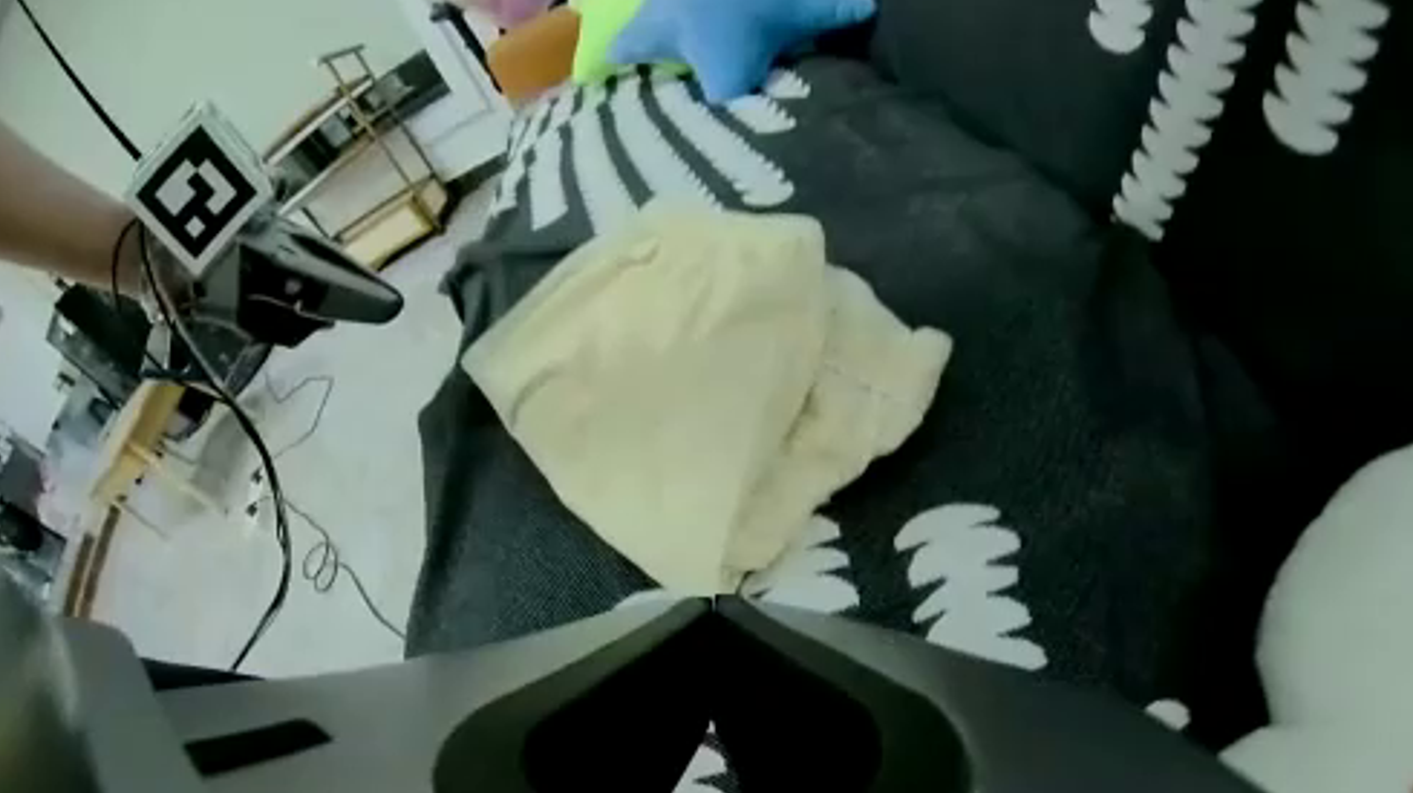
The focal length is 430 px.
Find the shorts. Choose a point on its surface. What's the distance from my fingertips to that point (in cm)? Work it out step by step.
Where the fingertips would meet: at (688, 592), depth ≈ 10.7 cm
Shorts: at (681, 382), depth ≈ 21.9 cm
Ahead = object depth - fingertip depth = 21.9 - 10.7 = 11.2 cm
Right of the fingertips ≈ -1.0 cm
Down from the fingertips ≈ -5.6 cm
Total distance = √(ahead² + right² + down²) = √(11.2² + (-1.0)² + (-5.6)²) = 12.6 cm
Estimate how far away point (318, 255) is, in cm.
24.1
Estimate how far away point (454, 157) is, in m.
1.509
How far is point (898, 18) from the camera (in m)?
0.369
